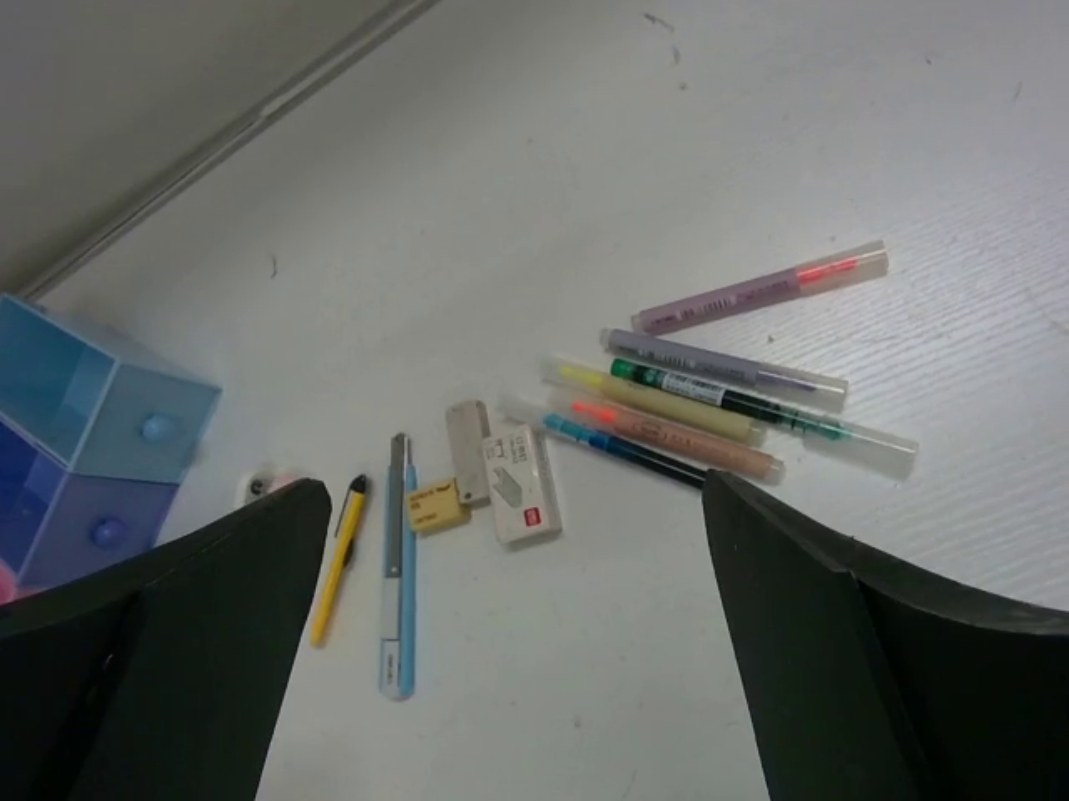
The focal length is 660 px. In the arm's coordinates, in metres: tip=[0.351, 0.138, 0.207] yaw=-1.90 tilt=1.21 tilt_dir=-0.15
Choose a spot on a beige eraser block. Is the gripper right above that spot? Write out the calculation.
Beige eraser block: at (436, 509)
Spot straight below the gripper: (698, 546)
Gap right in the picture ≈ -0.133 m
Gap up in the picture ≈ 0.025 m
Picture right, in the arm's axes = (cos(yaw), sin(yaw)) = (cos(-1.90), sin(-1.90)) = (-0.323, -0.946)
Picture up, in the arm's axes = (-sin(yaw), cos(yaw)) = (0.946, -0.323)
Move = gap right · picture right + gap up · picture up = -0.133 · (-0.323, -0.946) + 0.025 · (0.946, -0.323) = (0.067, 0.118) m
New position = tip + move = (0.351, 0.138) + (0.067, 0.118) = (0.418, 0.256) m
Distance to move = √(0.067² + 0.118²) = 0.136 m
Lined up (within 0.02 m)? 0.136 ≥ 0.02, so no
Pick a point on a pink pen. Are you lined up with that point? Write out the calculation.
Pink pen: at (856, 266)
Spot straight below the gripper: (698, 546)
Gap right in the picture ≈ 0.085 m
Gap up in the picture ≈ 0.120 m
Picture right, in the arm's axes = (cos(yaw), sin(yaw)) = (cos(-1.90), sin(-1.90)) = (-0.323, -0.946)
Picture up, in the arm's axes = (-sin(yaw), cos(yaw)) = (0.946, -0.323)
Move = gap right · picture right + gap up · picture up = 0.085 · (-0.323, -0.946) + 0.120 · (0.946, -0.323) = (0.086, -0.119) m
New position = tip + move = (0.351, 0.138) + (0.086, -0.119) = (0.437, 0.019) m
Distance to move = √(0.086² + (-0.119)²) = 0.147 m
Lined up (within 0.02 m)? 0.147 ≥ 0.02, so no
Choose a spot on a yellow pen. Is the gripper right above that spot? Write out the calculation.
Yellow pen: at (354, 499)
Spot straight below the gripper: (698, 546)
Gap right in the picture ≈ -0.189 m
Gap up in the picture ≈ 0.035 m
Picture right, in the arm's axes = (cos(yaw), sin(yaw)) = (cos(-1.90), sin(-1.90)) = (-0.323, -0.946)
Picture up, in the arm's axes = (-sin(yaw), cos(yaw)) = (0.946, -0.323)
Move = gap right · picture right + gap up · picture up = -0.189 · (-0.323, -0.946) + 0.035 · (0.946, -0.323) = (0.094, 0.167) m
New position = tip + move = (0.351, 0.138) + (0.094, 0.167) = (0.445, 0.305) m
Distance to move = √(0.094² + 0.167²) = 0.192 m
Lined up (within 0.02 m)? 0.192 ≥ 0.02, so no
